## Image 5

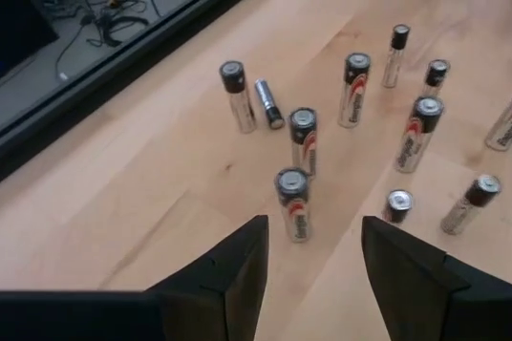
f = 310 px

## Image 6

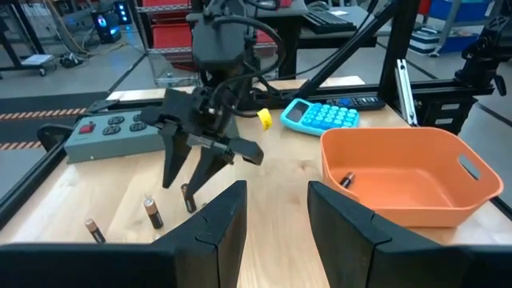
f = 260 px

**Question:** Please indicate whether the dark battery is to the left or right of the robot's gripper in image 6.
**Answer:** Left.

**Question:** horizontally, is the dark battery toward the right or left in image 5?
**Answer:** Right.

